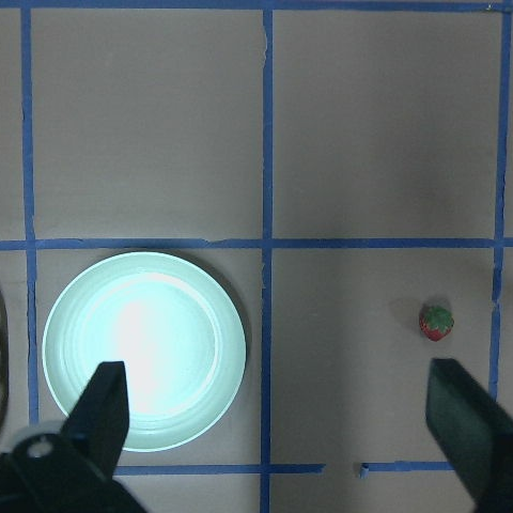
how far ahead of the gripper tips is the plate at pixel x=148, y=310 along its axis
Answer in mm. Leave out the unit.
330
What's the horizontal offset of the plate from the tool tip in this view in mm?
112 left
